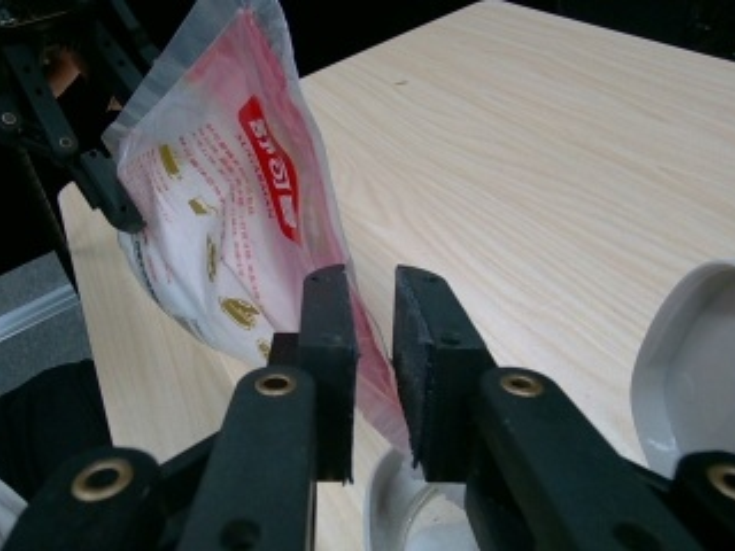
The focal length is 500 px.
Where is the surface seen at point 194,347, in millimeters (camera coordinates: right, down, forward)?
(-119, 50, 333)

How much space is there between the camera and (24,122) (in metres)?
0.201

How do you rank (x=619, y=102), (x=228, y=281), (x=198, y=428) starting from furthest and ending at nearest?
(x=619, y=102) → (x=198, y=428) → (x=228, y=281)

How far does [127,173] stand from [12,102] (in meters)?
0.056

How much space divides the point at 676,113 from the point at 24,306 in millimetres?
1418

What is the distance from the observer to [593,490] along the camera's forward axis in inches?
2.11

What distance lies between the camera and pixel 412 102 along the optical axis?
0.513 metres

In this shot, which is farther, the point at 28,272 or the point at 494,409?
the point at 28,272

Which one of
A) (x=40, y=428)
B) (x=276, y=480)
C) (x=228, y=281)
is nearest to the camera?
(x=276, y=480)

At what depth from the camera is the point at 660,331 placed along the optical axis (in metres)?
0.137

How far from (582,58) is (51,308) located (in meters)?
1.280

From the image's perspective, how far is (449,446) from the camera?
3.18 inches

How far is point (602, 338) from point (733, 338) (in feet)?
0.597

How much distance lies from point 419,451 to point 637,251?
307mm

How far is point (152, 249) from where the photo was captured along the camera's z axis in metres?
0.223

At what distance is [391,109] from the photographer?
1.675 feet

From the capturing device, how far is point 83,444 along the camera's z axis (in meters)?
0.370

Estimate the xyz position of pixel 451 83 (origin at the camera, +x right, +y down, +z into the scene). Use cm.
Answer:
(8.6, -19.9, 52.5)

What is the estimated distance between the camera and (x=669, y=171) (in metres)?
0.386

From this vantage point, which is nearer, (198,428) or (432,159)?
(198,428)

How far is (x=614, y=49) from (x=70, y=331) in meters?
1.238

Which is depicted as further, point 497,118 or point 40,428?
point 497,118

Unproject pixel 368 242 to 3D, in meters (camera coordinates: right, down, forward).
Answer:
(0.000, -0.025, 0.380)
